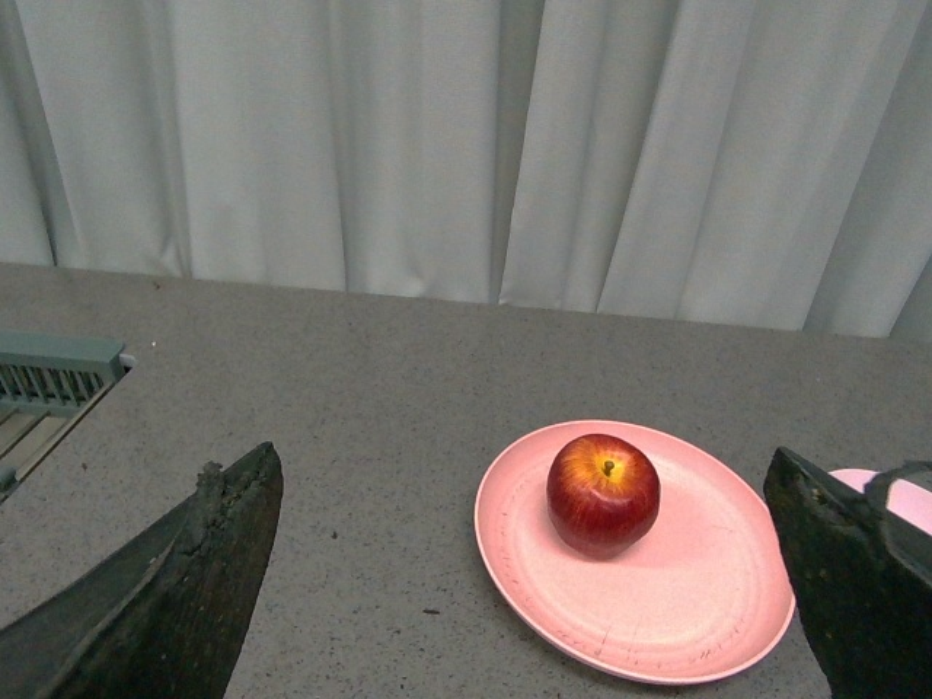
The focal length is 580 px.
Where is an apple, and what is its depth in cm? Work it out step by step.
Location: (603, 484)
Endpoints: (559, 453), (642, 536)
Size in pixels = √((642 − 559)² + (536 − 453)²) = 117 px
True size ≈ 7.9 cm
Distance from the camera = focal length × true size / size in pixels = 580 × 7.9 / 117 = 39.2 cm
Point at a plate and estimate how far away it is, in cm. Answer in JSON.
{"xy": [693, 603], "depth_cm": 39.6}
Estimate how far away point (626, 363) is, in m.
0.655
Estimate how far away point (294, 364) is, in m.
0.620
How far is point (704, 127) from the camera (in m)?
0.610
